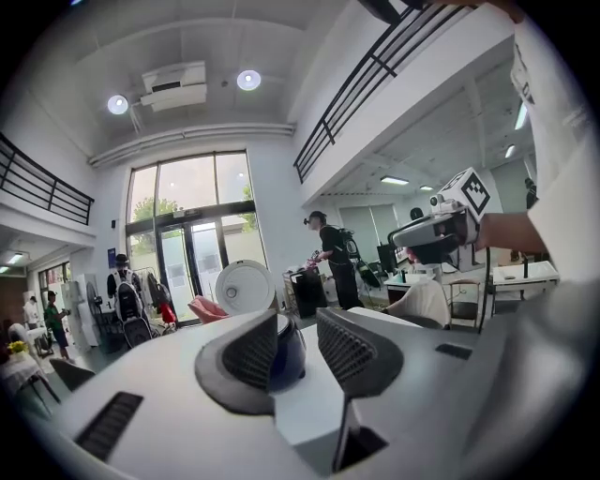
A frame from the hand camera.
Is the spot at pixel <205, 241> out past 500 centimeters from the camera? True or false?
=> False.
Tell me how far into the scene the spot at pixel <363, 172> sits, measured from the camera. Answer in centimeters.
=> That's 276.6 centimeters.
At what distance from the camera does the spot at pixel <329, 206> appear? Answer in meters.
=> I'd estimate 3.906 meters.
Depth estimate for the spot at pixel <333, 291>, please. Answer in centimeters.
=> The camera is 278.9 centimeters from the spot at pixel <333, 291>.
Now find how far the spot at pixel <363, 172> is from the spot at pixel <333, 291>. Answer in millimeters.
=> About 2666 millimeters, straight-line.
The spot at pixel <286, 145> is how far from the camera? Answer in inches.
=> 148.2 inches from the camera.
